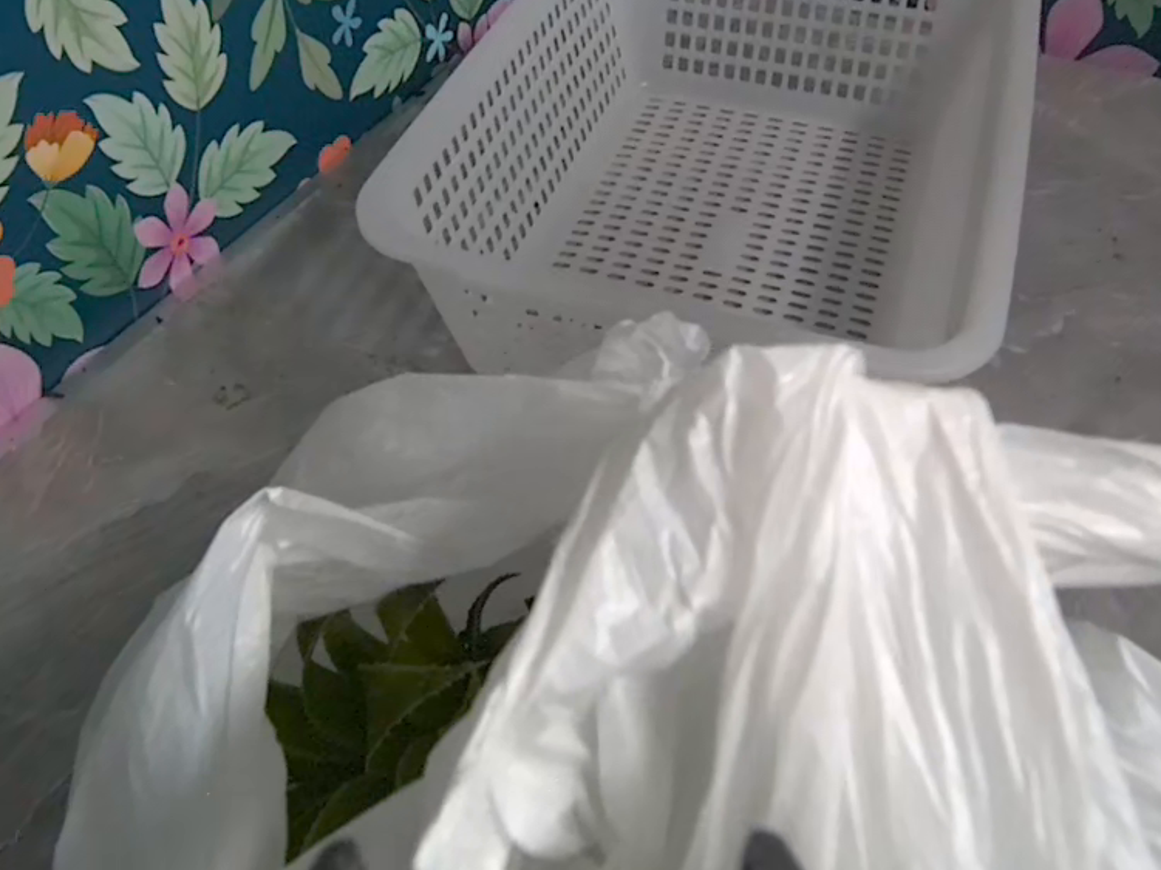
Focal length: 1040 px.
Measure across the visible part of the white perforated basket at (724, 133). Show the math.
True span ~ 28.5 cm
Edge pixels: (404, 136), (1025, 149)
Span in the image = sqrt((1025 - 404)**2 + (149 - 136)**2) = 621 px
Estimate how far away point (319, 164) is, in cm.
67.5
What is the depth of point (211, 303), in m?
0.58
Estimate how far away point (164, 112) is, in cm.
55.9
